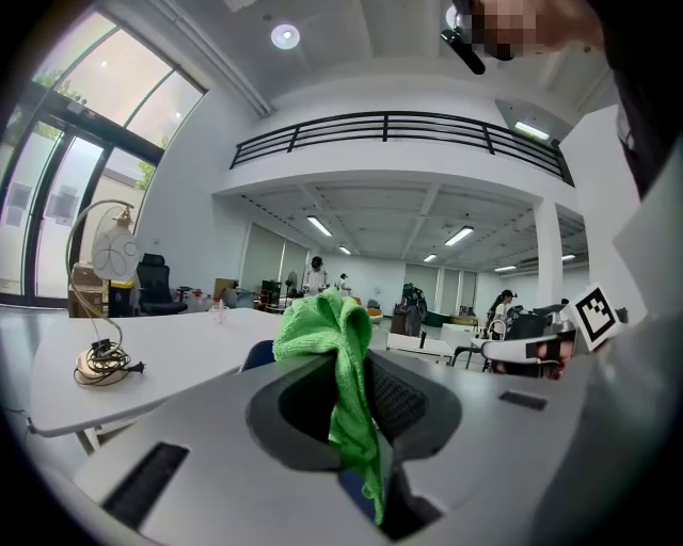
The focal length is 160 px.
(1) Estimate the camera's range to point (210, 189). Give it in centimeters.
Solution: 242 centimetres
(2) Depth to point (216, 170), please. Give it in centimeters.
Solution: 239 centimetres
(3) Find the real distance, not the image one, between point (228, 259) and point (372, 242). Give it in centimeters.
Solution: 388 centimetres
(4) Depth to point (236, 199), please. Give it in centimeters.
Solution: 305 centimetres
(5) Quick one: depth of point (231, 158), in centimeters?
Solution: 260 centimetres
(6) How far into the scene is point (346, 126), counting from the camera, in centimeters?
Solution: 201 centimetres
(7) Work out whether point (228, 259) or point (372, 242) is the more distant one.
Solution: point (372, 242)
